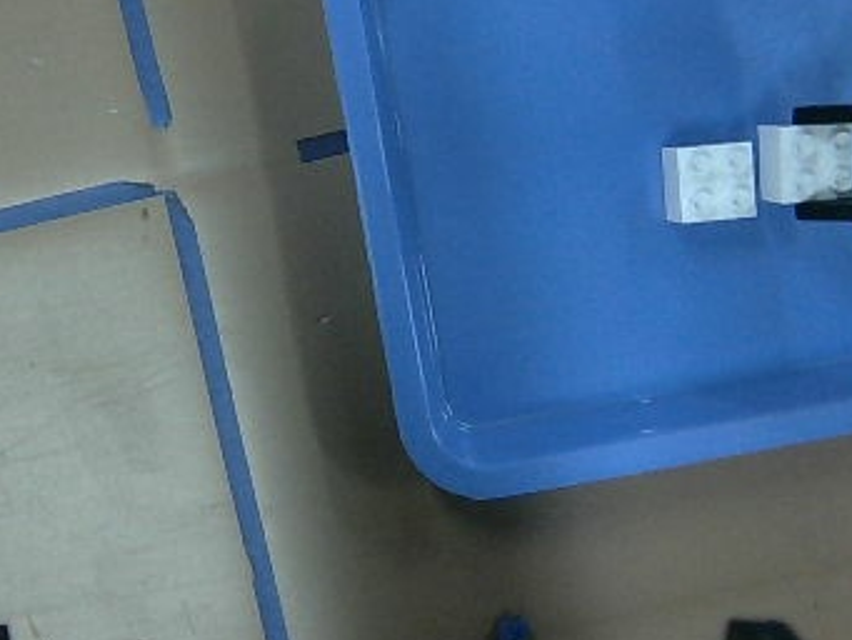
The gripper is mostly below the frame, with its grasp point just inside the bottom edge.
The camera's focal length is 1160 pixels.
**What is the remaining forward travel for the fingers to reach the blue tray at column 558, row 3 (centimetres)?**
Approximately 35.5 centimetres.

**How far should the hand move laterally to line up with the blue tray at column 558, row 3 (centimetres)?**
About 10.3 centimetres to the right, I think.

